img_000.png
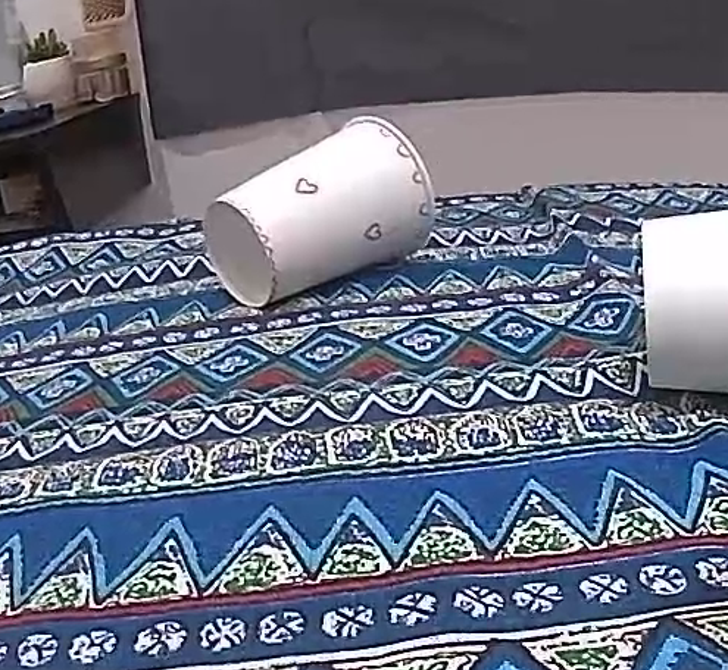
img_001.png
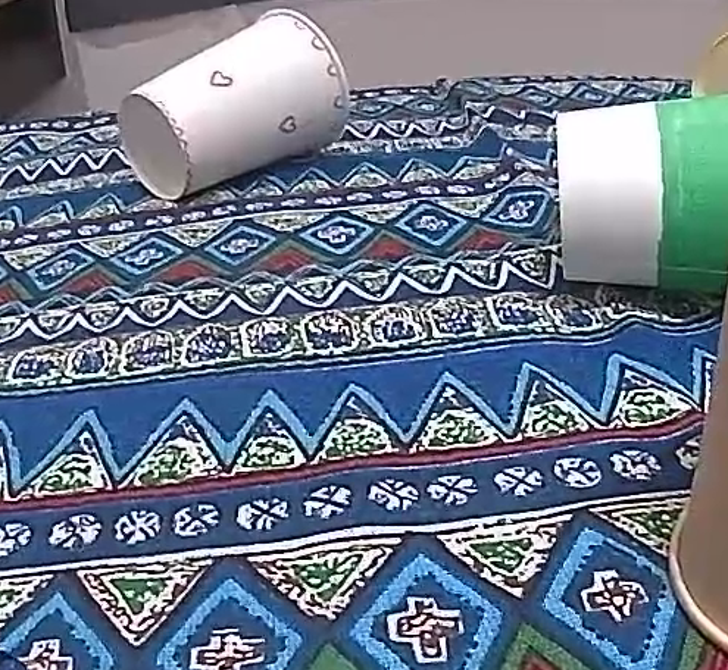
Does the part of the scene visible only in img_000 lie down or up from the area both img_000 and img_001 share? Up
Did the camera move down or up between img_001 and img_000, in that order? Up
